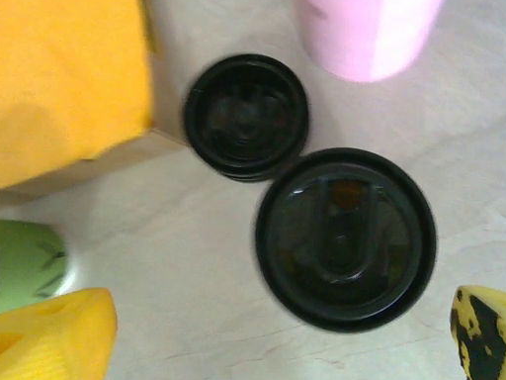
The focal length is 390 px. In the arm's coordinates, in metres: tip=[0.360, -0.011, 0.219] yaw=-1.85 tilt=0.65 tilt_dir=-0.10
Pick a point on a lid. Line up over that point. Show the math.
Lid: at (345, 234)
Going straight down, the gripper lands at: (308, 270)
Error right in the image ≈ 0.017 m
Error up in the image ≈ 0.016 m
Image right, in the arm's axes = (cos(yaw), sin(yaw)) = (cos(-1.85), sin(-1.85)) = (-0.276, -0.961)
Image up, in the arm's axes = (-sin(yaw), cos(yaw)) = (0.961, -0.276)
Move = error right × image right + error up × image up = 0.017 × (-0.276, -0.961) + 0.016 × (0.961, -0.276) = (0.011, -0.021) m
Target = tip + move = (0.360, -0.011) + (0.011, -0.021) = (0.371, -0.032) m
Distance to move = √(0.011² + (-0.021)²) = 0.024 m
Lined up before the move (within 0.02 m)? 0.024 ≥ 0.02, so no
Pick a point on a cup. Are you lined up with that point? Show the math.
Cup: at (367, 6)
Going straight down, the gripper lands at: (308, 270)
Error right in the image ≈ 0.033 m
Error up in the image ≈ 0.131 m
Image right, in the arm's axes = (cos(yaw), sin(yaw)) = (cos(-1.85), sin(-1.85)) = (-0.276, -0.961)
Image up, in the arm's axes = (-sin(yaw), cos(yaw)) = (0.961, -0.276)
Move = error right × image right + error up × image up = 0.033 × (-0.276, -0.961) + 0.131 × (0.961, -0.276) = (0.117, -0.068) m
Target = tip + move = (0.360, -0.011) + (0.117, -0.068) = (0.477, -0.079) m
Distance to move = √(0.117² + (-0.068)²) = 0.135 m
Lined up (within 0.02 m)? 0.135 ≥ 0.02, so no
